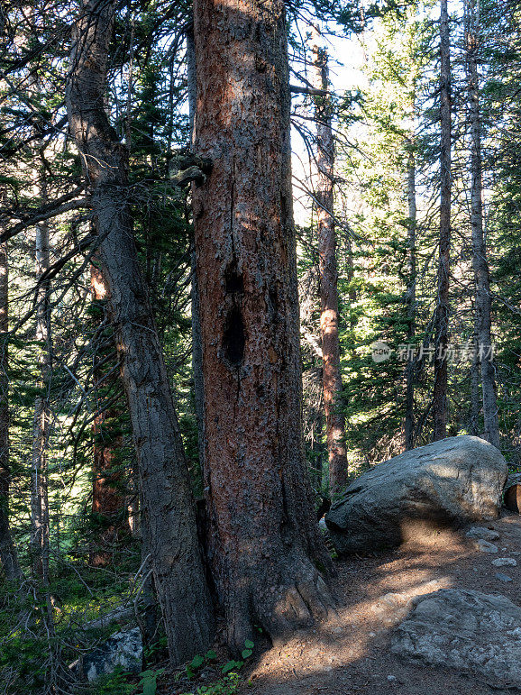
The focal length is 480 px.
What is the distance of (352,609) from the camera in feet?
13.4

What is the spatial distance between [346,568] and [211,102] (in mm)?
5058

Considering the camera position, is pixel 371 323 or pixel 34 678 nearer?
pixel 34 678

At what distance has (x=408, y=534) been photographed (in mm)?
5597

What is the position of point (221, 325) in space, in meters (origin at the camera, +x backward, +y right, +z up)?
(-4.30, -0.35, 0.19)

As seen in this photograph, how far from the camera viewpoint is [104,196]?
15.8 ft

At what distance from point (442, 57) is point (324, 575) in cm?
1082

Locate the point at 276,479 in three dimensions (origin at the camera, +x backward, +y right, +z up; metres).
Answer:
(-4.19, 0.14, -1.16)

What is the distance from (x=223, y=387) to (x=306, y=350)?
10.9 meters

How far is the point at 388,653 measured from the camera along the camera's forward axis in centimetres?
352

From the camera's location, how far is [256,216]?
4.28 meters

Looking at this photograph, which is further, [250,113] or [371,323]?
[371,323]

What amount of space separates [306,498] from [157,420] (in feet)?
5.18

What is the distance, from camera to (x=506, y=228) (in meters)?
13.5

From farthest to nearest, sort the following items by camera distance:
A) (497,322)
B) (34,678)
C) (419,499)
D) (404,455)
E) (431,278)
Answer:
1. (497,322)
2. (431,278)
3. (404,455)
4. (419,499)
5. (34,678)

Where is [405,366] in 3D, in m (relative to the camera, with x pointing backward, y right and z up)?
(-11.94, 3.61, -0.48)

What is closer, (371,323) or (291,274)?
(291,274)

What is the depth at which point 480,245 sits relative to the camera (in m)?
12.5

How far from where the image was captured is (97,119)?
16.6ft

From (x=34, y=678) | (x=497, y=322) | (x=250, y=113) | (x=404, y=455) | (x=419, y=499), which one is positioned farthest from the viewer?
(x=497, y=322)

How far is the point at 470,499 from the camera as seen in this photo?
5.71m

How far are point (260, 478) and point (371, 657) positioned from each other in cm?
155

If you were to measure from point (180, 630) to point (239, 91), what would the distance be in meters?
4.79
